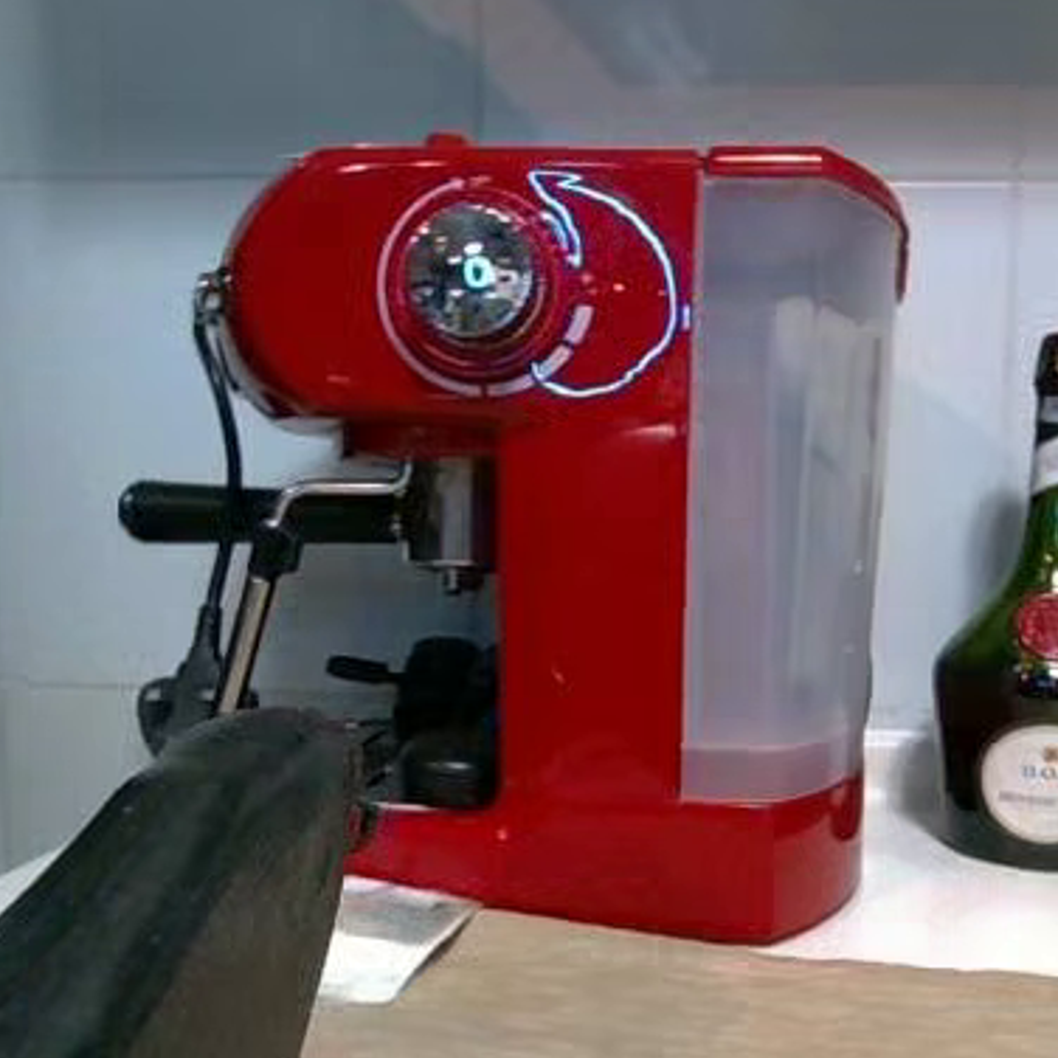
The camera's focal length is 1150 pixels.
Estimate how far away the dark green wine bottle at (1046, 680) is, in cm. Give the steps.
Physical size ≈ 23.2 cm
Edge pixels: (1046, 336), (1046, 868)
Apparent size = 868 − 336 = 532 px
Distance = focal length × physical size / apparent size = 1150 × 23.2 / 532 = 50.2 cm
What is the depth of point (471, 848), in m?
0.404
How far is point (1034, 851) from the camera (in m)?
0.487
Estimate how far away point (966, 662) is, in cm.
50.7
